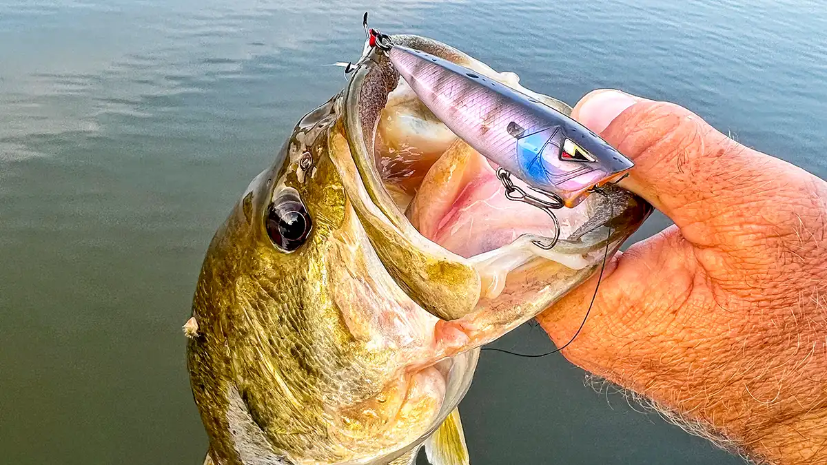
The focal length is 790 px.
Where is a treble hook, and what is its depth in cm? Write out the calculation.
Location: (534, 202)
Opposite edges: (499, 168), (559, 238)
Size in pixels = sqrt((559 - 499)^2 + (238 - 168)^2) = 92 px
True size: about 2.6 cm
Depth = focal length * true size / size in pixels = 790 * 2.6 / 92 = 22.3 cm
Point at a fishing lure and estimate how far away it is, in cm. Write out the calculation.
Location: (509, 131)
Opposite edges: (363, 21), (599, 188)
Size in pixels = sqrt((599 - 363)^2 + (188 - 21)^2) = 289 px
True size: about 7.5 cm
Depth = focal length * true size / size in pixels = 790 * 7.5 / 289 = 20.5 cm
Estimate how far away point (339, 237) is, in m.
0.252
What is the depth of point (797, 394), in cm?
23.9
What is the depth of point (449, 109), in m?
0.216
